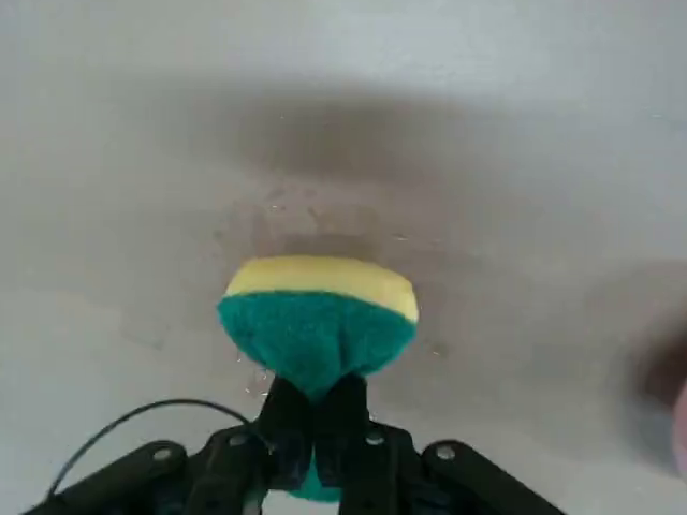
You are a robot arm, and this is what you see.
How much deeper does point (60, 481) sit in the image than point (63, 295)?
(A) 63 mm (B) 32 mm (C) 16 mm
A
Please report how much more distance separates the camera from point (618, 336) than from point (290, 480).
(A) 147 mm (B) 103 mm
B
Which is closest to the camera between the sponge near (318, 322) and point (105, 250)?
(A) point (105, 250) (B) the sponge near (318, 322)
B
Give me the range from the camera to point (228, 211).
(A) 205 mm (B) 338 mm
A
Estimate how far from the lens point (576, 349) is.
(A) 219 mm (B) 28 mm (C) 55 mm (D) 110 mm
A
What is the distance between point (228, 211) and the sponge near (318, 322), measured point to point?
(A) 97 mm (B) 44 mm (C) 211 mm
A
